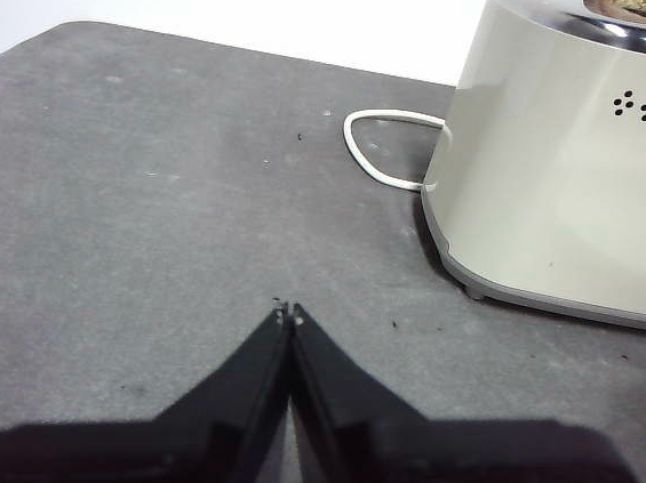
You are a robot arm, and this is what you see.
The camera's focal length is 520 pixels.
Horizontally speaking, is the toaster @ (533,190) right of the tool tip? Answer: Yes.
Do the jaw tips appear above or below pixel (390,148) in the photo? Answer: Below.
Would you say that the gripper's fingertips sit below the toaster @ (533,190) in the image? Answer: Yes.
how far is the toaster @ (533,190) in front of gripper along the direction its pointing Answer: 16.3 centimeters.
